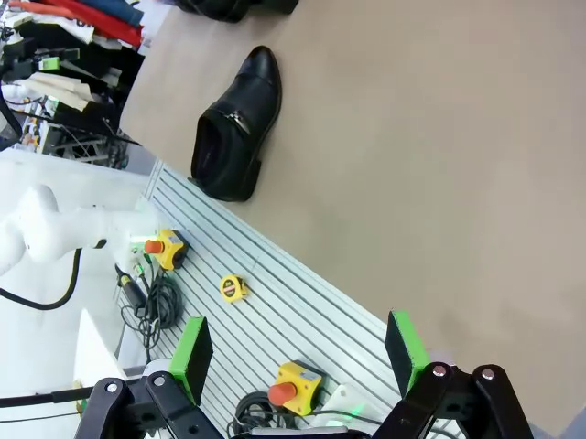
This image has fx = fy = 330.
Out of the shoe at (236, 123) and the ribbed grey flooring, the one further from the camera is the ribbed grey flooring.
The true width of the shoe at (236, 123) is 10 centimeters.
